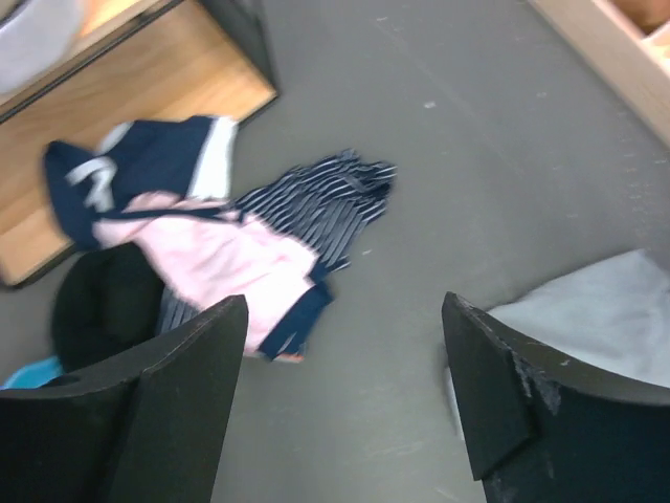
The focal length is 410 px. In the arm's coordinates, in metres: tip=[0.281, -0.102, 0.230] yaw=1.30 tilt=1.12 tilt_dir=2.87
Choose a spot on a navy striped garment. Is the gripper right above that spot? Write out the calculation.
Navy striped garment: pixel (321, 203)
Where the gripper would land: (345, 334)
Offset right in the picture ≈ -0.020 m
Offset up in the picture ≈ 0.110 m
Picture right, in the arm's axes = (cos(yaw), sin(yaw)) = (cos(1.30), sin(1.30)) = (0.267, 0.964)
Picture up, in the arm's axes = (-sin(yaw), cos(yaw)) = (-0.964, 0.267)
Move = offset right · picture right + offset up · picture up = -0.020 · (0.267, 0.964) + 0.110 · (-0.964, 0.267) = (-0.111, 0.010) m
Goal = tip + move = (0.281, -0.102) + (-0.111, 0.010) = (0.170, -0.092) m
Length of the move = √((-0.111)² + 0.010²) = 0.111 m
Lined up (within 0.02 m)? 0.111 ≥ 0.02, so no
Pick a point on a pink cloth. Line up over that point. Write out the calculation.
Pink cloth: pixel (210, 261)
Where the gripper would land: (345, 334)
Offset right in the picture ≈ -0.111 m
Offset up in the picture ≈ 0.056 m
Picture right, in the arm's axes = (cos(yaw), sin(yaw)) = (cos(1.30), sin(1.30)) = (0.267, 0.964)
Picture up, in the arm's axes = (-sin(yaw), cos(yaw)) = (-0.964, 0.267)
Move = offset right · picture right + offset up · picture up = -0.111 · (0.267, 0.964) + 0.056 · (-0.964, 0.267) = (-0.084, -0.092) m
Goal = tip + move = (0.281, -0.102) + (-0.084, -0.092) = (0.197, -0.194) m
Length of the move = √((-0.084)² + (-0.092)²) = 0.125 m
Lined up already (within 0.02 m)? 0.125 ≥ 0.02, so no
